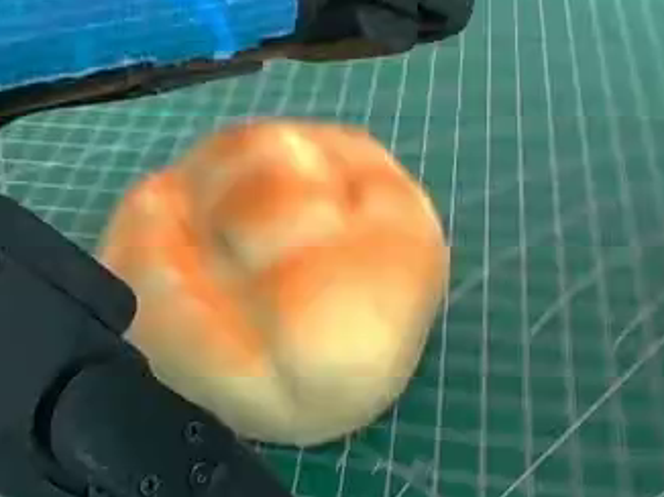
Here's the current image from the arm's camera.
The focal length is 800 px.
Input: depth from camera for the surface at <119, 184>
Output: Approx. 9.2 inches.
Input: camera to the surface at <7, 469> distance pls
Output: Approx. 3.3 inches.
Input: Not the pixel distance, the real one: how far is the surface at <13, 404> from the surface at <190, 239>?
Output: Approx. 3.1 inches.
